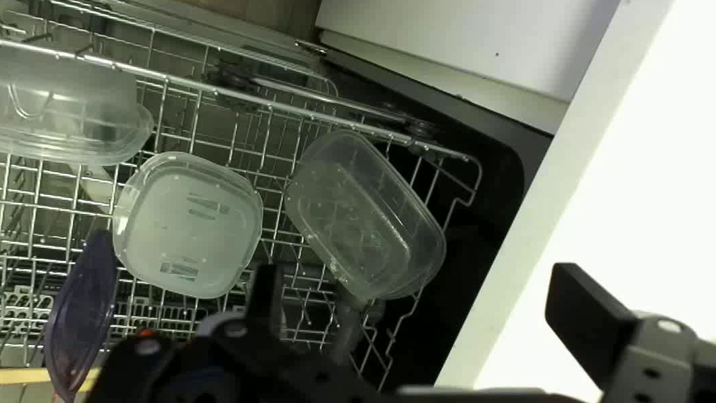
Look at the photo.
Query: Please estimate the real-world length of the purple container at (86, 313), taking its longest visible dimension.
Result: 17.2 cm
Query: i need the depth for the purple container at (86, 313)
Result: 51.8 cm
